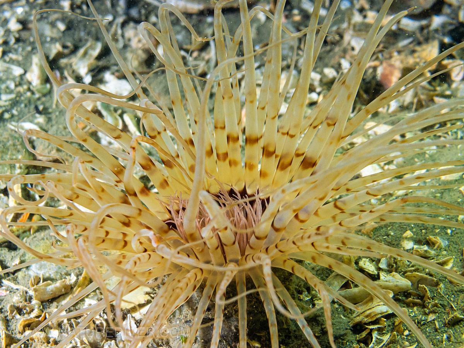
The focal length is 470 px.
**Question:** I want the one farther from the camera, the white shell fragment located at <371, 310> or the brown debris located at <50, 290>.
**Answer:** the brown debris

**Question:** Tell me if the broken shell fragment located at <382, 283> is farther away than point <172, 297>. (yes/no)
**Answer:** yes

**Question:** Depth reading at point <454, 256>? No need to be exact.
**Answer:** 179 millimeters

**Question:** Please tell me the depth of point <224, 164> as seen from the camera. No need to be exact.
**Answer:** 188 millimeters

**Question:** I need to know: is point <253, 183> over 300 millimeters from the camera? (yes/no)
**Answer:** no

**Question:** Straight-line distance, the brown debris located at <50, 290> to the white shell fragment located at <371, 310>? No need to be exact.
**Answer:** 127 millimeters

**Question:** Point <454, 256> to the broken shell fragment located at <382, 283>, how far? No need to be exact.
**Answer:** 35 millimeters

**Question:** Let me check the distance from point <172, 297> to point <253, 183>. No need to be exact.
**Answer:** 64 millimeters

